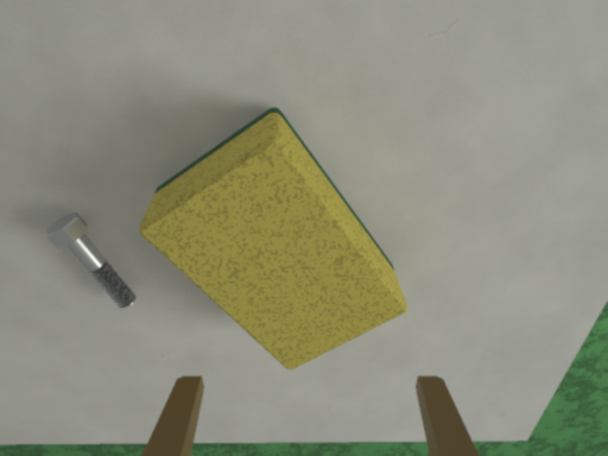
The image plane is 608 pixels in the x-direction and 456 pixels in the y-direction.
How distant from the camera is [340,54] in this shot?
0.592 ft

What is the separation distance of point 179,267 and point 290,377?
0.13 m

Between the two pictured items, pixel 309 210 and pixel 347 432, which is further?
pixel 347 432

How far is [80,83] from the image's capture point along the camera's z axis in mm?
181

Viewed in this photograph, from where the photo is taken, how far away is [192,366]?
0.27m

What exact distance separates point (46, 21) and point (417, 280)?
204 millimetres

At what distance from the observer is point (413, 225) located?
0.23 meters

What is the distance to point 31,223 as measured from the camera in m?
0.21

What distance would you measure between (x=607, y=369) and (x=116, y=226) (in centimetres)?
200.9

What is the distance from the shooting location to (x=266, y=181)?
0.17 metres

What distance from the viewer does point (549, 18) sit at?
178 mm

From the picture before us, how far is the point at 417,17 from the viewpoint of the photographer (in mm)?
175

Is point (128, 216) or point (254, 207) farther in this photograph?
point (128, 216)

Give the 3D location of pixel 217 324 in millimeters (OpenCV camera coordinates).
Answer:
(-48, 54, 255)

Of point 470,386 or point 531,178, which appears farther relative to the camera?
point 470,386

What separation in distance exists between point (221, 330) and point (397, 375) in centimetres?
11.5

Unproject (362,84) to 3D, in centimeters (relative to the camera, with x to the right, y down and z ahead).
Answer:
(2.4, -5.9, 18.8)
